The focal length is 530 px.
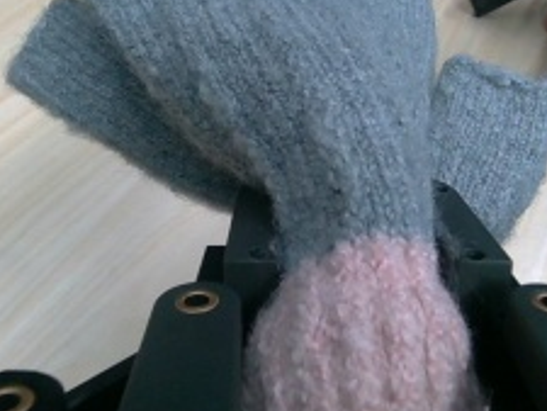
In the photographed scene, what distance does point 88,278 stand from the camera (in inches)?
8.64

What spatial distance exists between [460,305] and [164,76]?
62 mm

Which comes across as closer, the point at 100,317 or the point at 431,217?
the point at 431,217

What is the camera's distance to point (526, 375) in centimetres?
6.3

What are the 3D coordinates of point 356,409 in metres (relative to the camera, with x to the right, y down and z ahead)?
(0.010, 0.025, 0.066)

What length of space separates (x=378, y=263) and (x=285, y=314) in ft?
0.05

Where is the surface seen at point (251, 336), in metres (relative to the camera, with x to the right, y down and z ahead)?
(-0.003, 0.019, 0.078)

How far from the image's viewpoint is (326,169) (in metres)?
0.08

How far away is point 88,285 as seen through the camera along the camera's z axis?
21.8cm

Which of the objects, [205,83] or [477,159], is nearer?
[205,83]

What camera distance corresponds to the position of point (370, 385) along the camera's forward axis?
6.7 cm

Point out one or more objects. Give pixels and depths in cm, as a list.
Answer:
- pink cuff (358, 366): 6.8 cm
- grey glove (268, 74): 8.9 cm

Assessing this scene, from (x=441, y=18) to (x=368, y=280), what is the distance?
0.31 metres

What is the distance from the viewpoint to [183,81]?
0.302 ft

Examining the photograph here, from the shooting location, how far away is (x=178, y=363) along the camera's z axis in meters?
0.06

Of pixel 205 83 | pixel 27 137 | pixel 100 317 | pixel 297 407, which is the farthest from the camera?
pixel 27 137

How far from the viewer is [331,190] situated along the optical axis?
0.273 feet

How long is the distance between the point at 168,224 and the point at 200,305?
0.537ft
